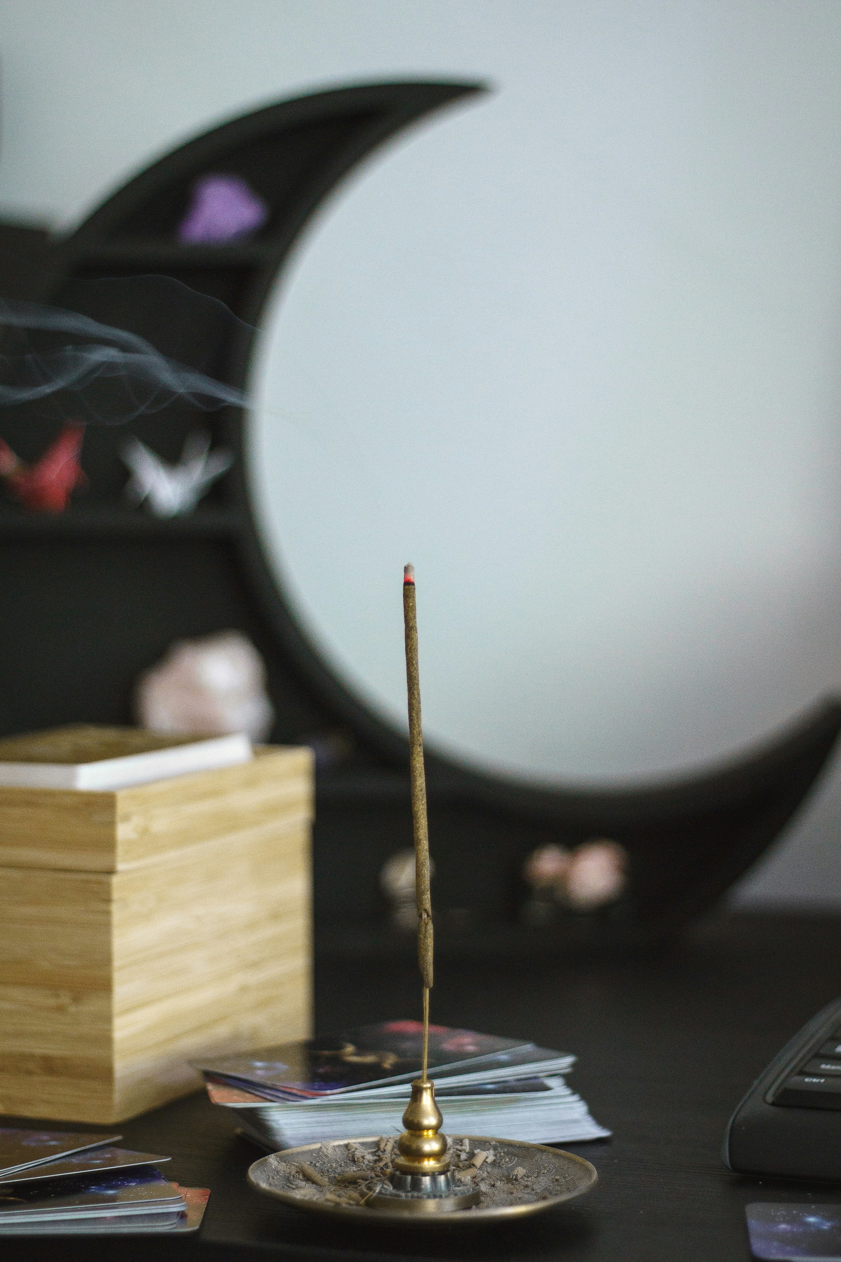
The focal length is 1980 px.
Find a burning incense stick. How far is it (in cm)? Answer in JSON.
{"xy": [419, 796], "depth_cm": 58.4}
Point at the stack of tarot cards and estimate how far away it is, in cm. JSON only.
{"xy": [385, 1078], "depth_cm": 65.3}
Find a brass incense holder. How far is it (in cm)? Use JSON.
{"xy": [420, 1141], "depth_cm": 58.1}
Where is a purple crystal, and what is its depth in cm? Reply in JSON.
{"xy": [221, 211], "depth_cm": 100.5}
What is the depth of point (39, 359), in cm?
100.4
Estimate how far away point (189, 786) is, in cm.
72.8
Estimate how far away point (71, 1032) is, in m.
0.69
